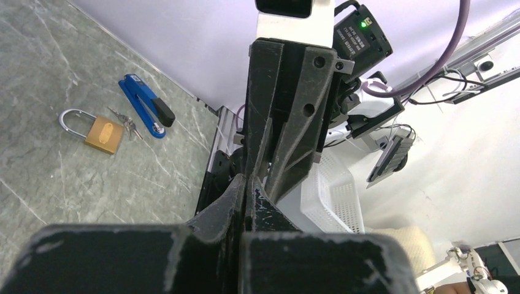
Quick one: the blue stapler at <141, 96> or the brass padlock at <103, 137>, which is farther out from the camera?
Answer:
The blue stapler.
